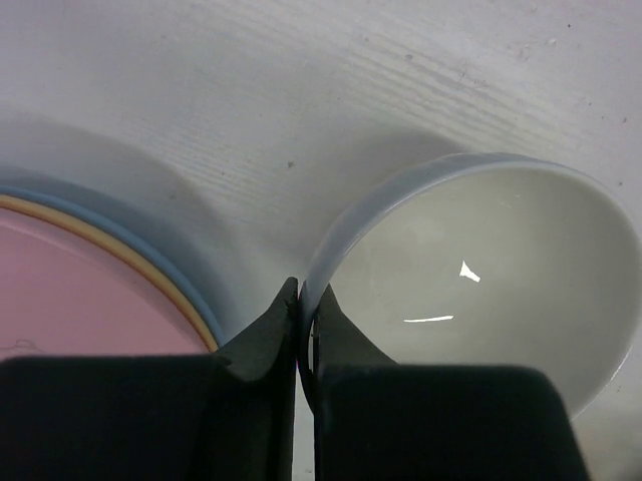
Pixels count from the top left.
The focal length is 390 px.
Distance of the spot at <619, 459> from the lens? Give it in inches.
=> 9.3
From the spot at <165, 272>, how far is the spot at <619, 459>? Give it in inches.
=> 11.1
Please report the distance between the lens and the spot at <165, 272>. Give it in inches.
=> 6.3
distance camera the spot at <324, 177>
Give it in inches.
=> 6.7
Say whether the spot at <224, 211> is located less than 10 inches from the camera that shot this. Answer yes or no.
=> yes
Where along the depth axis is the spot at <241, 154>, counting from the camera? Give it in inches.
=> 6.5
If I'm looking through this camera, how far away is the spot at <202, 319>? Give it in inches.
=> 6.3
